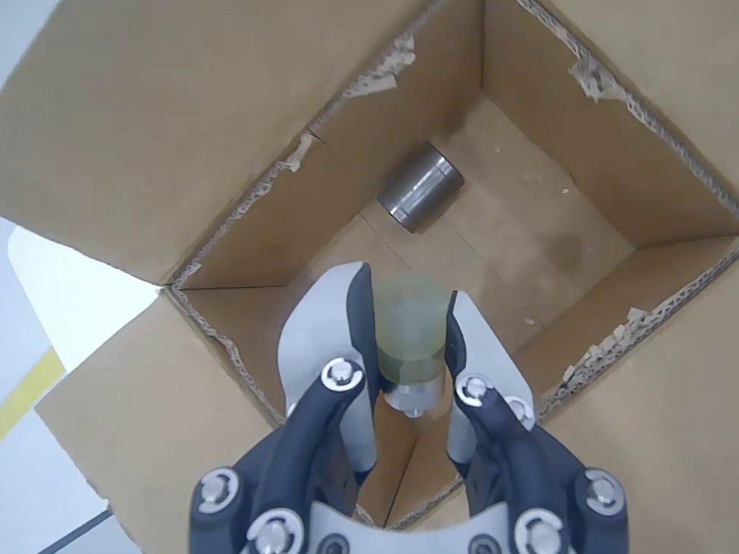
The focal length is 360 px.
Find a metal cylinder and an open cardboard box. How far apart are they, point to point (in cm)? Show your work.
Metal cylinder: pixel (421, 199), depth: about 32.5 cm
Open cardboard box: pixel (616, 177), depth: about 27.2 cm
Offset in the image plane: about 14.9 cm
Depth offset = 32.5 - 27.2 = 5.3 cm
Straight-line distance = sqrt(offset in the image plane^2 + depth offset^2) = sqrt(14.9^2 + 5.3^2) = 15.8 cm
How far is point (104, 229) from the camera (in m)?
0.205
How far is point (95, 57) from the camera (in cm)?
15.6
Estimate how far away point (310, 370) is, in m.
0.096
